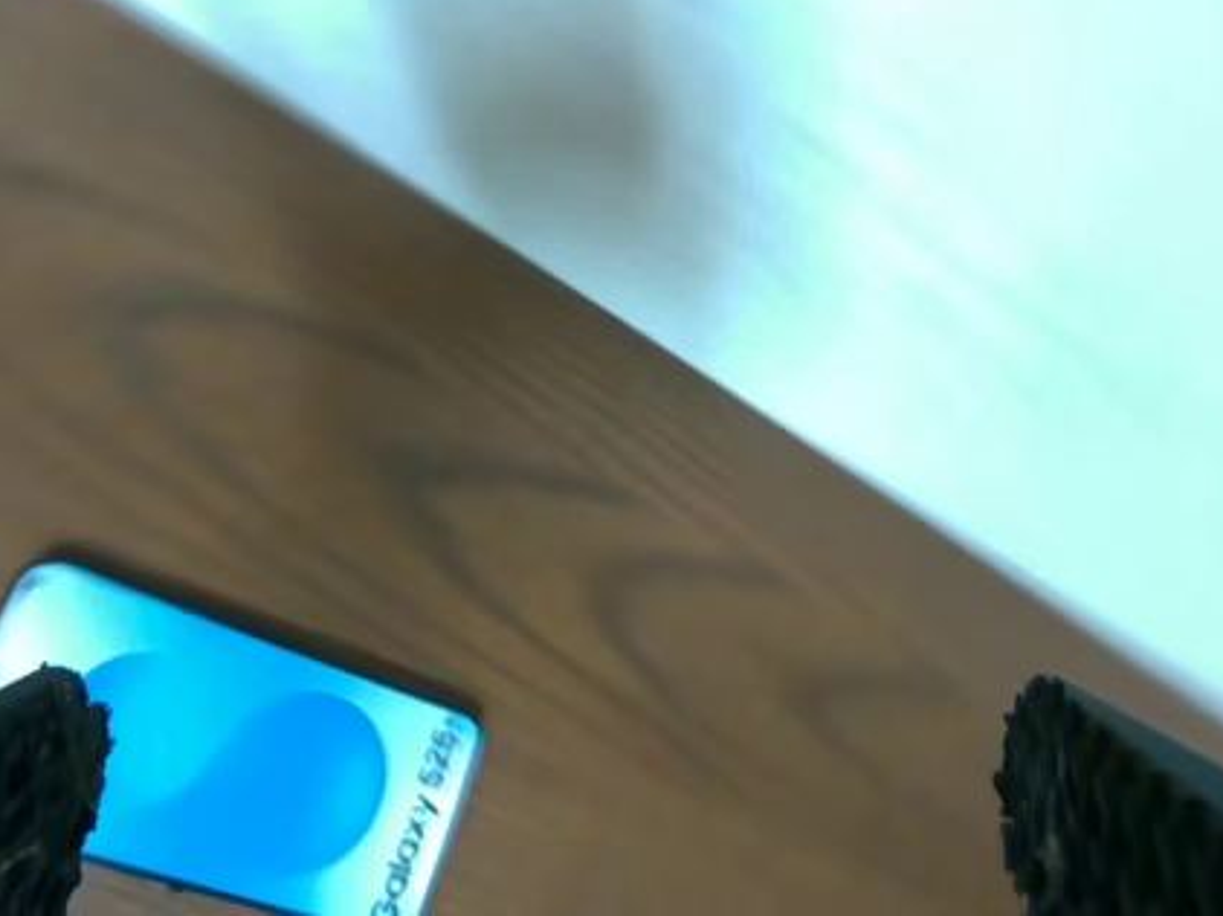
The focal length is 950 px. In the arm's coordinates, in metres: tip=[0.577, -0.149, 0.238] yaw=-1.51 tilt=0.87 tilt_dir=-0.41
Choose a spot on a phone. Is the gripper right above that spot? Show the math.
Phone: pixel (294, 760)
Going straight down, the gripper lands at: (202, 688)
Gap right in the picture ≈ 0.030 m
Gap up in the picture ≈ -0.022 m
Picture right, in the arm's axes = (cos(yaw), sin(yaw)) = (cos(-1.51), sin(-1.51)) = (0.061, -0.998)
Picture up, in the arm's axes = (-sin(yaw), cos(yaw)) = (0.998, 0.061)
Move = gap right · picture right + gap up · picture up = 0.030 · (0.061, -0.998) + (-0.022) · (0.998, 0.061) = (-0.020, -0.031) m
Target = tip + move = (0.577, -0.149) + (-0.020, -0.031) = (0.557, -0.180) m
Distance to move = √((-0.020)² + (-0.031)²) = 0.037 m
Lined up (within 0.02 m)? 0.037 ≥ 0.02, so no
